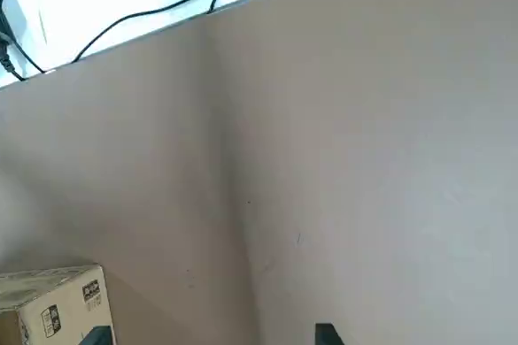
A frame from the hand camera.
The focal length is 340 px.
Does reaching the box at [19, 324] mean moving the hand left or right? Left.
Report the distance the box lies ahead of the fingertips along the gripper's heading. About 9.1 inches.
